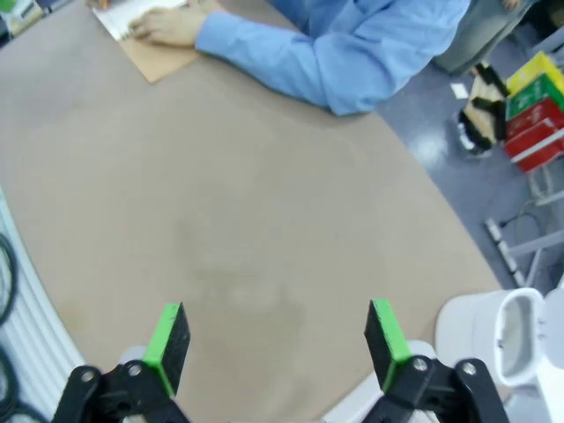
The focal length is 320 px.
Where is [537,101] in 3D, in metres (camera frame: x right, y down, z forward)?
(1.660, -0.773, 1.502)

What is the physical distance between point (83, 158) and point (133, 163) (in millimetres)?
87

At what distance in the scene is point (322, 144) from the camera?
1.597 ft

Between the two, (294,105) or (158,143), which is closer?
(158,143)

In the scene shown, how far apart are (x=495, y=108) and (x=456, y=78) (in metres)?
0.35

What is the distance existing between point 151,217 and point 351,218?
0.939 feet

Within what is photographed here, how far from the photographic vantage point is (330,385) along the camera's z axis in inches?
15.82

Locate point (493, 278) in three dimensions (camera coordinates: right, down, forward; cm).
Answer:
(38.7, 10.6, 49.4)

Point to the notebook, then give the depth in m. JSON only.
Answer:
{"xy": [118, 16], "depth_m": 0.477}

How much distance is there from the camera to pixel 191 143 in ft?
1.47

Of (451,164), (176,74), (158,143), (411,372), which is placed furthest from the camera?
(451,164)

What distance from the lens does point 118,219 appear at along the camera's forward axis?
0.40 metres

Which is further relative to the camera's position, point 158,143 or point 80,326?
point 158,143

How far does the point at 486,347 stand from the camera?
12.91 inches

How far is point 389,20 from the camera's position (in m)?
0.41

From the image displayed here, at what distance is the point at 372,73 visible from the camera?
1.432 feet

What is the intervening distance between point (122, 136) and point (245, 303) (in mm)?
307

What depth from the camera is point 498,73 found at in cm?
201.9
